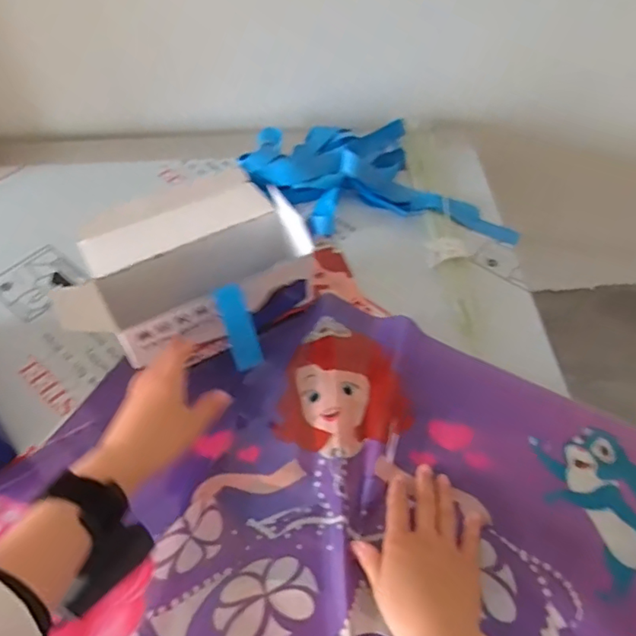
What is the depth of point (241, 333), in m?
0.523
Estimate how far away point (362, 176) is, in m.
0.740
